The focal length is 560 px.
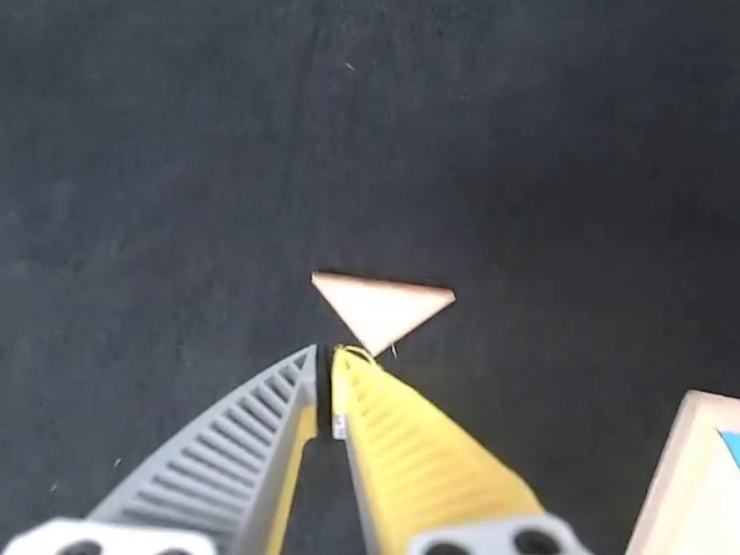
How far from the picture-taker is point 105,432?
0.206 meters

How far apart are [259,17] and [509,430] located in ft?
0.538

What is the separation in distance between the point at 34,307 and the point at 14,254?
0.063 feet

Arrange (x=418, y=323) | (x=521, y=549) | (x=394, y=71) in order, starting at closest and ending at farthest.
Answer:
(x=521, y=549)
(x=394, y=71)
(x=418, y=323)

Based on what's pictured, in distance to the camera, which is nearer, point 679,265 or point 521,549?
point 521,549

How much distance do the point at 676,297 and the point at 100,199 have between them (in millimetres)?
196

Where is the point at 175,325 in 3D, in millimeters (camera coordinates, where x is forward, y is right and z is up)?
(196, -68, -17)

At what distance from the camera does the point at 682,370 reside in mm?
204

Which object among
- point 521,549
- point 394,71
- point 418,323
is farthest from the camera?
point 418,323

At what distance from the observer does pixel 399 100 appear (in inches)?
6.94

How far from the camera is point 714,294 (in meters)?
0.196

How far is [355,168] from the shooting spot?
0.597 ft

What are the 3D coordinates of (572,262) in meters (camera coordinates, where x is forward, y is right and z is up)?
(0.192, 0.068, 0.005)

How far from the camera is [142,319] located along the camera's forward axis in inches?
7.67

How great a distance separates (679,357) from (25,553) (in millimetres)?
202

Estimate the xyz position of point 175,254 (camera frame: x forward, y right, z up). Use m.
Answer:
(0.189, -0.066, 0.008)

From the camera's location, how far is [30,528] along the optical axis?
21.6 centimetres

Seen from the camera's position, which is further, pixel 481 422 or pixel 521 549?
pixel 481 422

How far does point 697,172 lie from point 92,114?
0.635 feet

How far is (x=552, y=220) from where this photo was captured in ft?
0.616

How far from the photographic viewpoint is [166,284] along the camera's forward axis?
19.2cm

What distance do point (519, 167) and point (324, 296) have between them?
0.252ft

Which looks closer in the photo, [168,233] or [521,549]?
[521,549]
